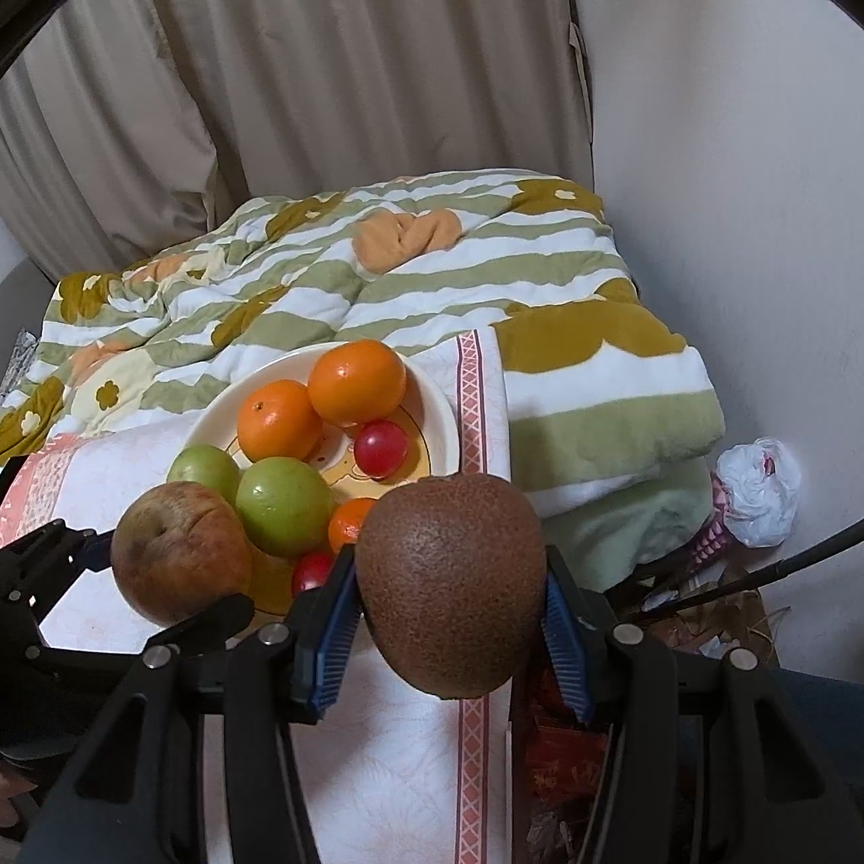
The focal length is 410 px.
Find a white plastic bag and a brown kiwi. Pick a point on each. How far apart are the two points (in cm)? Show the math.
White plastic bag: pixel (761, 475), depth: about 45.8 cm
Brown kiwi: pixel (450, 553), depth: about 9.2 cm
Gap across the image: about 45.2 cm
Depth gap = 45.8 - 9.2 = 36.6 cm
Total distance = sqrt(gap across the image^2 + depth gap^2) = sqrt(45.2^2 + 36.6^2) = 58.2 cm
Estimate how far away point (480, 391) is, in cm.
27.2
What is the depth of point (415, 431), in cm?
25.1
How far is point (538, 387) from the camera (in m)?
0.405
